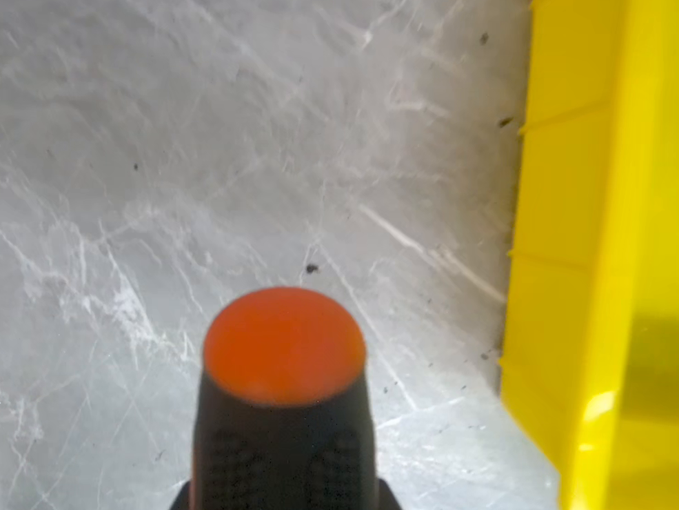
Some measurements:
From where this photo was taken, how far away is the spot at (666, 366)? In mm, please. about 215 millimeters
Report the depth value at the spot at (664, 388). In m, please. about 0.22 meters
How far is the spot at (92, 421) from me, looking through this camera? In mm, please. about 204 millimeters
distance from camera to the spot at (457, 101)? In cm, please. about 20 centimeters
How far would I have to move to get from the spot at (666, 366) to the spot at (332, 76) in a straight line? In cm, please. about 18 centimeters
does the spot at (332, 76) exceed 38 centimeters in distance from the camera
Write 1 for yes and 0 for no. 0
